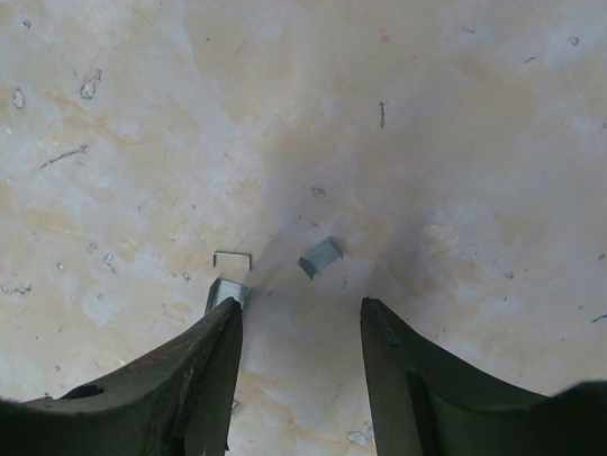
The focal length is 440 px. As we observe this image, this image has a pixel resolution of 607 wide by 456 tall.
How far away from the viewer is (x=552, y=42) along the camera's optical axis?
0.122 meters

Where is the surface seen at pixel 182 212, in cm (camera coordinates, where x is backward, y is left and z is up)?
(-14.8, 4.0, 0.5)

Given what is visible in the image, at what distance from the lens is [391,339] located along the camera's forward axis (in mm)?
102

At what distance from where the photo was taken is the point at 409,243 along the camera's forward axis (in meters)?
0.142

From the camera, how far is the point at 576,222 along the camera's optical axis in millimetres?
135

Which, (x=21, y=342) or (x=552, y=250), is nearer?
(x=552, y=250)

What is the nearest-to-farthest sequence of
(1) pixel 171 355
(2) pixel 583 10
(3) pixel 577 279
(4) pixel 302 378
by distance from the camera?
(1) pixel 171 355, (2) pixel 583 10, (3) pixel 577 279, (4) pixel 302 378

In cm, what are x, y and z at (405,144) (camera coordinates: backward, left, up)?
(-13.4, -3.1, 2.5)

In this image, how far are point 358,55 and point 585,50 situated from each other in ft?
0.207

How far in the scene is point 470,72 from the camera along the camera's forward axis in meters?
0.127

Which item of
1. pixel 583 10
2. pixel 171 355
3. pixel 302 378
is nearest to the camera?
pixel 171 355

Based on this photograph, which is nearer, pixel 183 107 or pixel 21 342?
pixel 183 107

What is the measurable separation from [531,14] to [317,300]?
10.6 centimetres

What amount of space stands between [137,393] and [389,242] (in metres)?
0.094

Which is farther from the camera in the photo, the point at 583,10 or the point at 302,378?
the point at 302,378

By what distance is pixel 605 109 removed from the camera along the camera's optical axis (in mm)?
125

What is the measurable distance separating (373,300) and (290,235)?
0.112 feet

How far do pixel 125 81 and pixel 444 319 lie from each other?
129mm

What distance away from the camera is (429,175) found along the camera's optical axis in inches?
5.34

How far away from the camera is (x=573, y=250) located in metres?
0.137

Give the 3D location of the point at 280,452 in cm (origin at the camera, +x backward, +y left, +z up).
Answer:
(-17.1, 0.9, -8.9)

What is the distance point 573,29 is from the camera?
121 millimetres

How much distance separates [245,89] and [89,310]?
99mm
